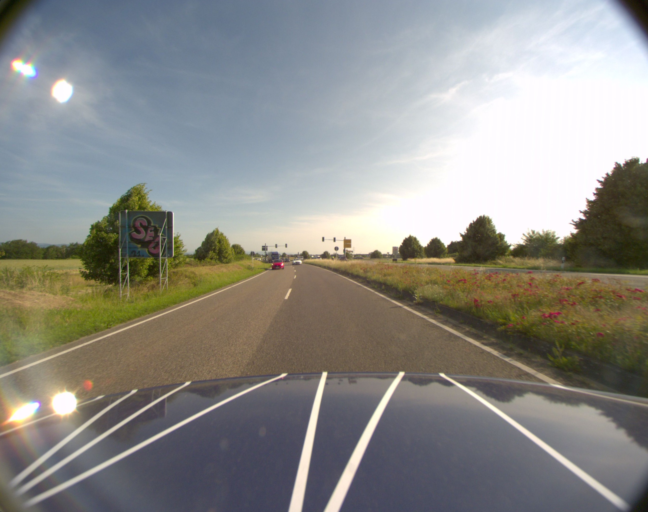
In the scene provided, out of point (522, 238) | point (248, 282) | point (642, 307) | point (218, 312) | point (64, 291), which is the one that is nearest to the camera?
point (642, 307)

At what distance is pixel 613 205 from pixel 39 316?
3418cm

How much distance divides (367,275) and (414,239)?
57.5m

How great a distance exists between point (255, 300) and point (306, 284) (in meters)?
5.11

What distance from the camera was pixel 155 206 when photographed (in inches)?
624

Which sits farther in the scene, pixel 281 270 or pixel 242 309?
pixel 281 270

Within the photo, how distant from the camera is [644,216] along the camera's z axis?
58.6 feet

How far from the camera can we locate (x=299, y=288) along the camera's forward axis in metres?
12.3

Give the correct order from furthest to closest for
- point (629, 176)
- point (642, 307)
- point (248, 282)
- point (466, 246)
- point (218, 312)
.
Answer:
point (466, 246)
point (629, 176)
point (248, 282)
point (218, 312)
point (642, 307)

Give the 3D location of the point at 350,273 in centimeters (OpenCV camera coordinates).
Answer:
(196, 122, 1800)

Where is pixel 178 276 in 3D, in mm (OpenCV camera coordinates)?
(-9171, 1141, 14250)

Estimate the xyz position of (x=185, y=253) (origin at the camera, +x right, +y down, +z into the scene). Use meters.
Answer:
(-9.72, -0.32, 15.80)

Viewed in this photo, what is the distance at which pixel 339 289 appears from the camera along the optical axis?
37.4 feet

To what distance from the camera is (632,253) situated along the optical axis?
18.1 m

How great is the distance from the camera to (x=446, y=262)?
37.7 metres

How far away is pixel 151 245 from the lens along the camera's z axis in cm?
1129

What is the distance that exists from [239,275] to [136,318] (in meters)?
15.2

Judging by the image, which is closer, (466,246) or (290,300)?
(290,300)

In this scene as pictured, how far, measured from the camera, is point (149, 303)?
941cm

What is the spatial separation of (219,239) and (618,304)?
3150 cm

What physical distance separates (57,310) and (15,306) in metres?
0.78

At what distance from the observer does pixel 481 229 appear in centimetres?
3414

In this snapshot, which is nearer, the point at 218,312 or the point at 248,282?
the point at 218,312
